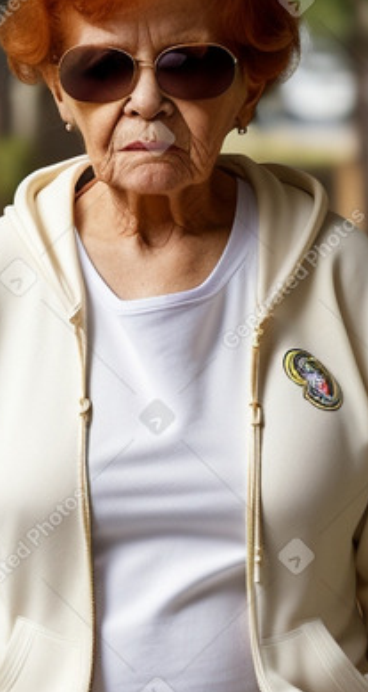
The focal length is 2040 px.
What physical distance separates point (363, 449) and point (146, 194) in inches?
13.0

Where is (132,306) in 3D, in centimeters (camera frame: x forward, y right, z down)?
(202, -5, -4)

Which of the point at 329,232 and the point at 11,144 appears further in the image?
the point at 11,144

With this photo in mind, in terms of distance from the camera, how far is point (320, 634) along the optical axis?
78.5 inches

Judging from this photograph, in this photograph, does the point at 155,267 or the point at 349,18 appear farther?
the point at 349,18

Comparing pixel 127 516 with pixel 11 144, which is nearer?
pixel 127 516

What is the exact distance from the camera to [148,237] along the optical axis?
207 centimetres

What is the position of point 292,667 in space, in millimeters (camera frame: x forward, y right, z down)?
(1961, 105, 311)

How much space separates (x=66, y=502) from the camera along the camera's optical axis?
194 centimetres

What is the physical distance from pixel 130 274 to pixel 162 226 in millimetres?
63

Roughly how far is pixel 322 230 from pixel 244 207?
9cm

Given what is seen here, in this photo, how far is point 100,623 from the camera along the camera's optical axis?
6.41ft

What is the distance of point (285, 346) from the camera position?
79.5 inches

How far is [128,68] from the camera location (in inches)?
77.5

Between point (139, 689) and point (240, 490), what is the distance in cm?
21

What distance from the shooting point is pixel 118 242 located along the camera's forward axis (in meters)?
2.08

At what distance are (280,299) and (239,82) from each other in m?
0.22

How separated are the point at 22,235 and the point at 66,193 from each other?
3.1 inches

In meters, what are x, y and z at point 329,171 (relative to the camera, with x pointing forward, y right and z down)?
(11.23, 0.80, -0.95)

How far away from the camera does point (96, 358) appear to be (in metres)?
2.00

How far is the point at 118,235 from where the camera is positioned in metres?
2.09
